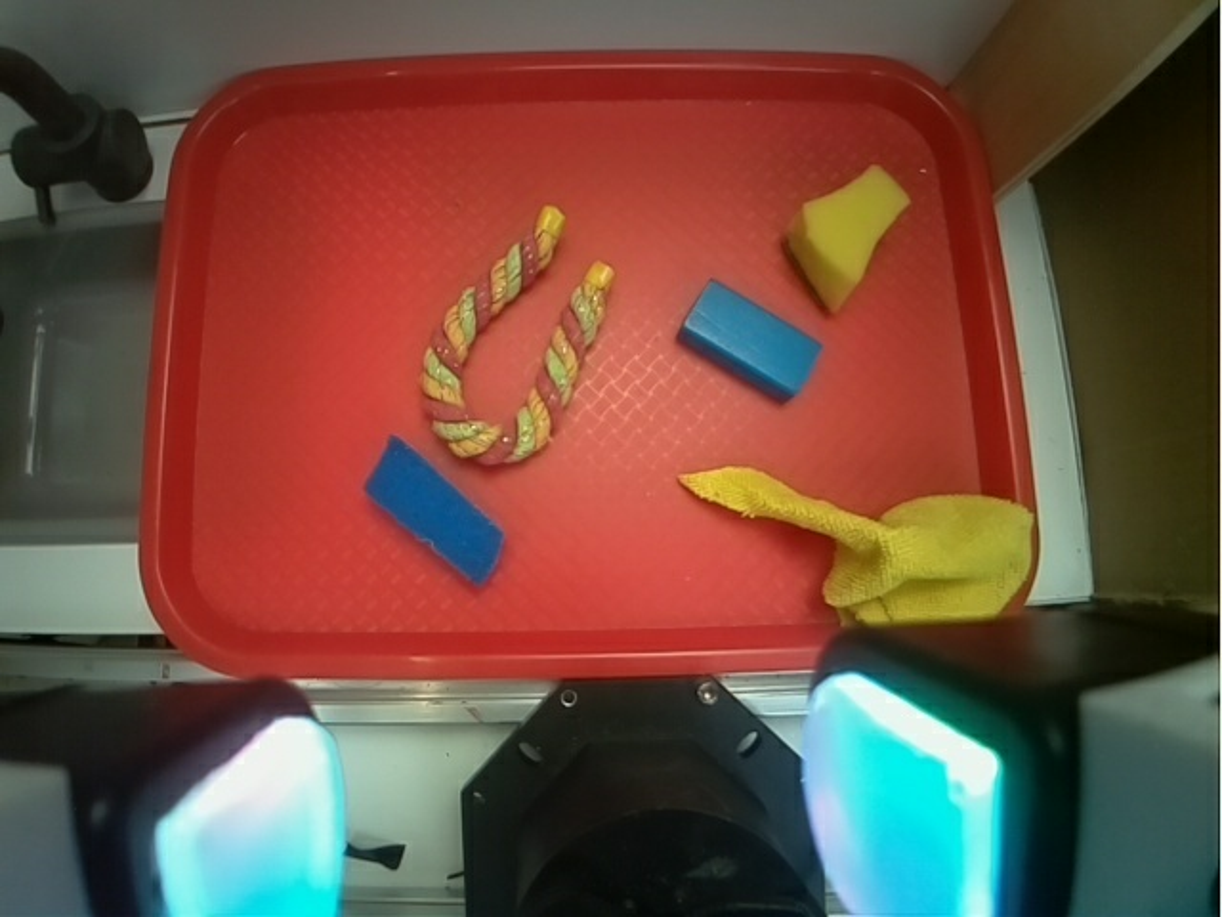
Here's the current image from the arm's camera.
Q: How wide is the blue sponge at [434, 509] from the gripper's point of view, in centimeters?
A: I'd put it at 2.8 cm.
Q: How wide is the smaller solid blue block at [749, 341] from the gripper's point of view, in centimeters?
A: I'd put it at 3.2 cm.
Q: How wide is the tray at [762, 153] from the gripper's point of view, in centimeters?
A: I'd put it at 39.3 cm.
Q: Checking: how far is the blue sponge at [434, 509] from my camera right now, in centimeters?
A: Approximately 26.4 cm.
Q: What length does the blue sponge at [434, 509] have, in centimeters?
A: close to 6.6 cm
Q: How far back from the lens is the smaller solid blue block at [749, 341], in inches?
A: 11.0 in.
